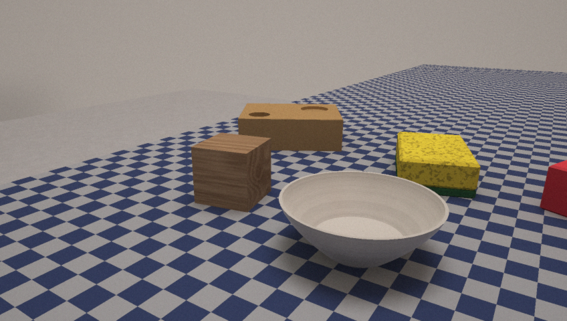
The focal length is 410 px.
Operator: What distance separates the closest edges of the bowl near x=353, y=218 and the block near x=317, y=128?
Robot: Approx. 14.3 cm
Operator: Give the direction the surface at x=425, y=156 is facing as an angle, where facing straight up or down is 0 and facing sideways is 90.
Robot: Approx. 0°
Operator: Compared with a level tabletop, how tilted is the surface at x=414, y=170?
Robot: Approx. 90°
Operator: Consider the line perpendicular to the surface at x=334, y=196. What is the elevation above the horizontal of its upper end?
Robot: Approx. 39°
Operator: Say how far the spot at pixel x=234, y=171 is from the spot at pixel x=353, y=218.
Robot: Approx. 8.2 cm
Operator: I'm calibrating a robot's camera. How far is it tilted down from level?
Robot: Approx. 18°
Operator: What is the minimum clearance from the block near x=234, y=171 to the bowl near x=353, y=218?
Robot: Approx. 3.6 cm
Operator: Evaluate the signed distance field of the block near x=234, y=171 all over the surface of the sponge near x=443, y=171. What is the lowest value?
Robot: Approx. 9.5 cm
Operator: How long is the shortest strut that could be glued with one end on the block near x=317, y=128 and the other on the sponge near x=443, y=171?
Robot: Approx. 5.2 cm
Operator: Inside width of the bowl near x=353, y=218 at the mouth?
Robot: Approx. 8.5 cm
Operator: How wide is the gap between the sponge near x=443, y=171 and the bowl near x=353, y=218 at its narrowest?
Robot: Approx. 5.1 cm
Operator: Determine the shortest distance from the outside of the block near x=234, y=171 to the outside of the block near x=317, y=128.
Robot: Approx. 9.0 cm
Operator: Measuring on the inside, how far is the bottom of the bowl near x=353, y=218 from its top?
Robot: Approx. 2.3 cm
